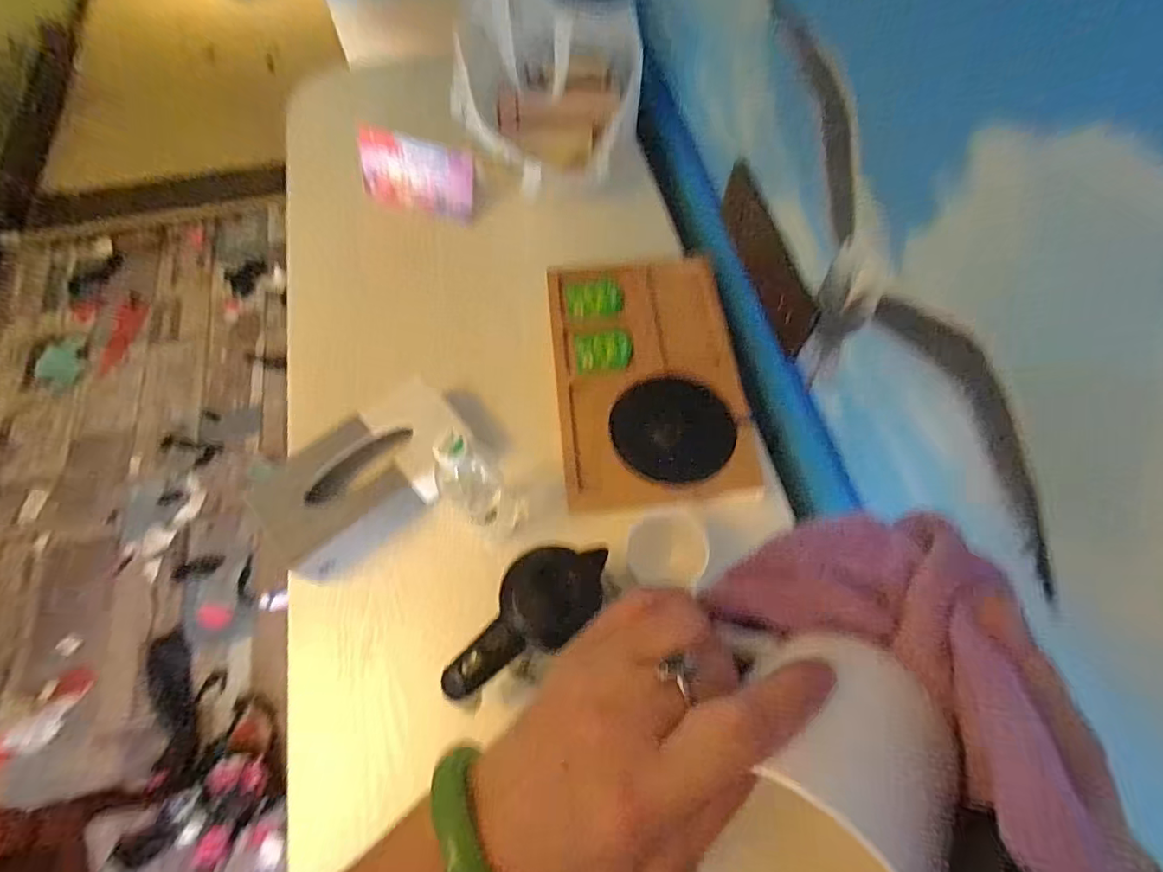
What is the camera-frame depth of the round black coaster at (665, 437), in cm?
67.9
